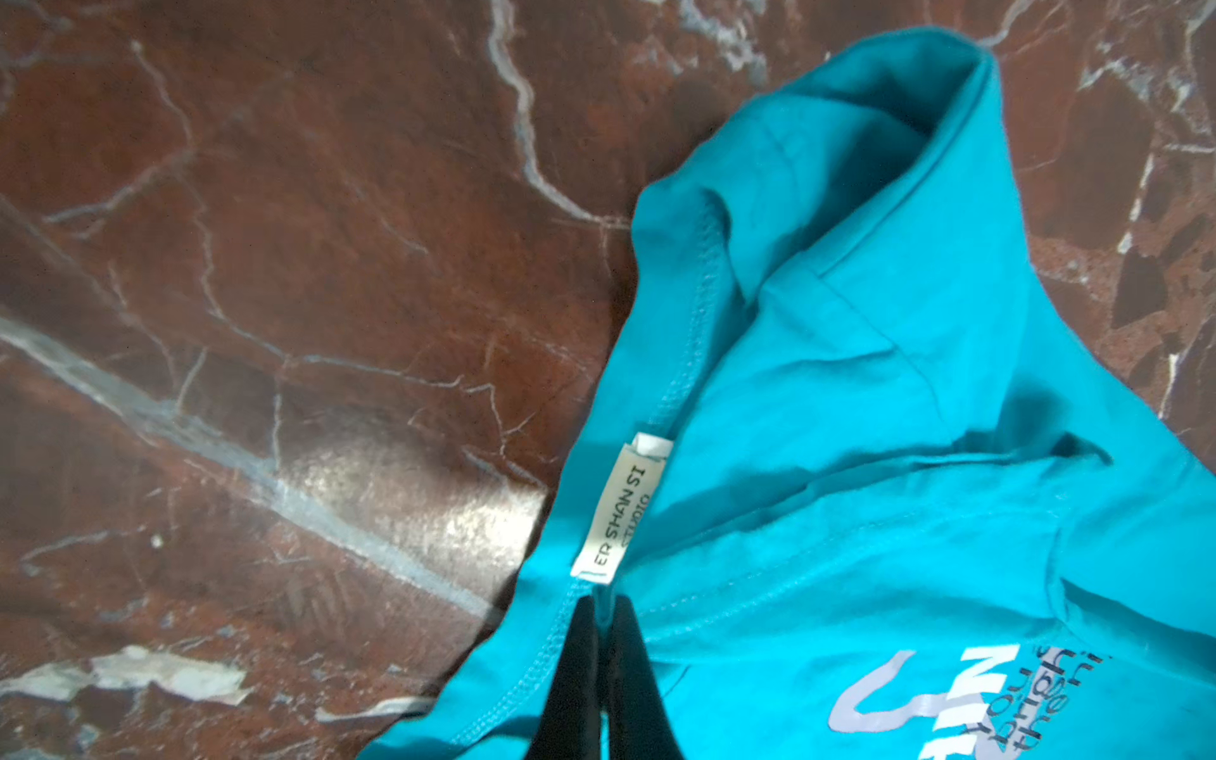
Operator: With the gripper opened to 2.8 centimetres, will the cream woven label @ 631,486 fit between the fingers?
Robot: yep
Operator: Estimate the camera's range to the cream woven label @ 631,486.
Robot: approximately 11.3 centimetres
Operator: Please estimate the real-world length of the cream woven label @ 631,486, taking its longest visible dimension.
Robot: approximately 4.3 centimetres
